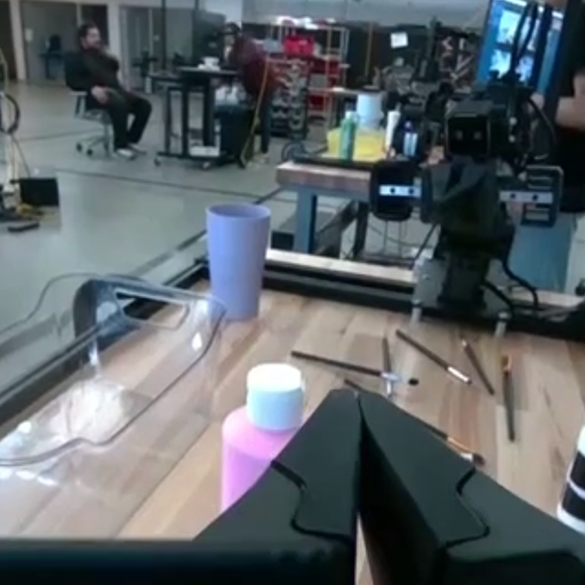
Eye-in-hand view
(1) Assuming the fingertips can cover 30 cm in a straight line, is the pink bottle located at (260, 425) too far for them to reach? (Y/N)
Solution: N
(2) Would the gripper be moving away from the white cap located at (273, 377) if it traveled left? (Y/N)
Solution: N
